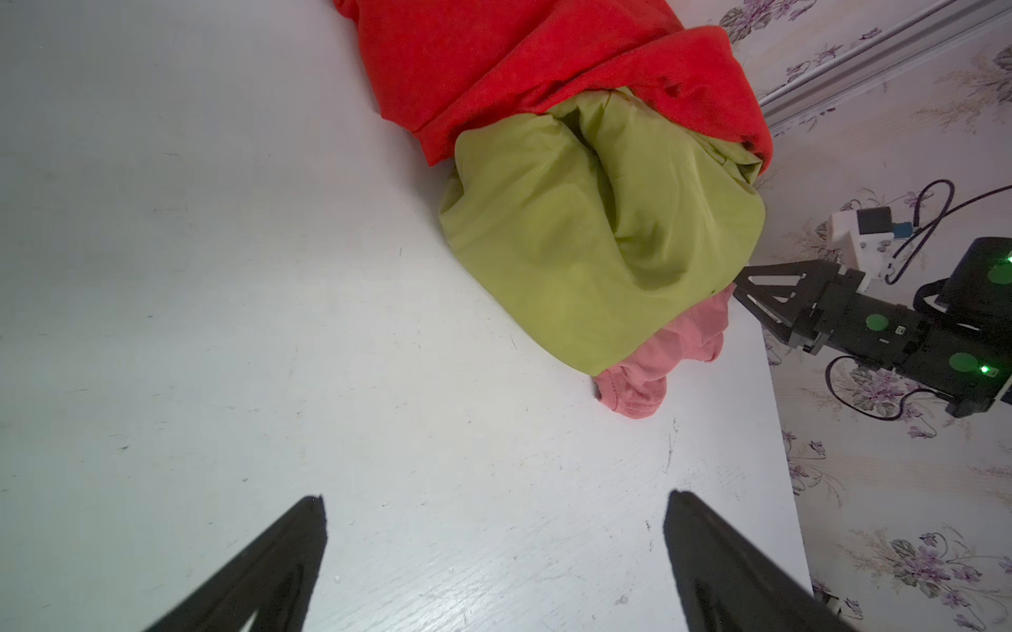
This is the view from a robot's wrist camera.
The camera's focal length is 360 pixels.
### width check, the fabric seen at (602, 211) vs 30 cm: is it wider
no

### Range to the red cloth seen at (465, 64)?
about 20.3 cm

